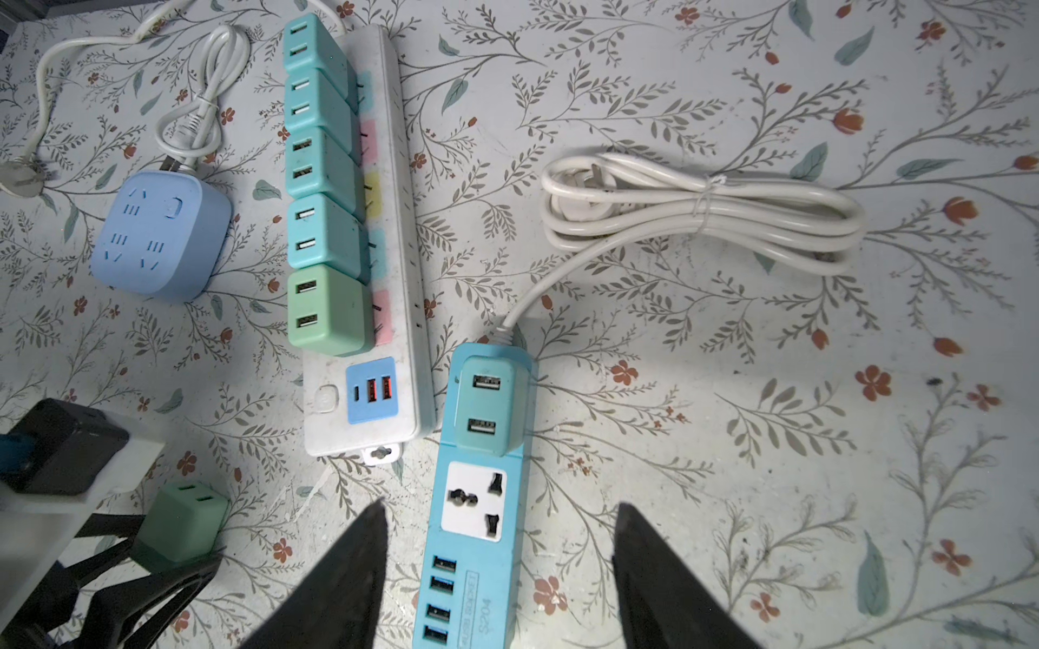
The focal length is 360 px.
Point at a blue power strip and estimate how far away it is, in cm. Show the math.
Position in the image: (474, 539)
Endpoints: (433, 494), (524, 505)
Span in the image = √((524 - 433)² + (505 - 494)²) = 92 px
Real span ≈ 5.1 cm
Distance = focal length · real span / span in the image = 360 · 5.1 / 92 = 20.0 cm
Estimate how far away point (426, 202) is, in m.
0.280
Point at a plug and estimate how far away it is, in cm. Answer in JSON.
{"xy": [326, 233], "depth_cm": 20.3}
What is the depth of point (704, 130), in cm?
24.5
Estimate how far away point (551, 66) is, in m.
0.282
